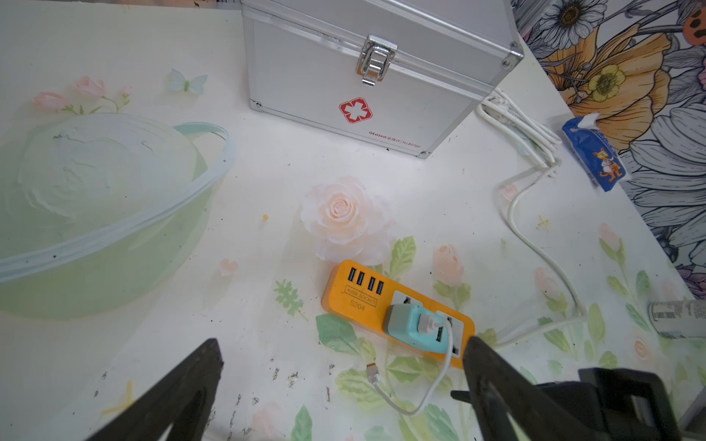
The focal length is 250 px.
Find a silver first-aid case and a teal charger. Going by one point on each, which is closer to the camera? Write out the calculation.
Silver first-aid case: pixel (378, 71), depth ≈ 24.3 cm
Teal charger: pixel (403, 316), depth ≈ 21.1 cm
Compare the depths: 21.1 < 24.3
Closer to the camera: teal charger
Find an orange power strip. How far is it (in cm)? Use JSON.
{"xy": [361, 293], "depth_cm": 24.5}
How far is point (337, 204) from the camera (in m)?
0.307
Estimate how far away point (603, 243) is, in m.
0.414
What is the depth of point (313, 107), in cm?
30.5
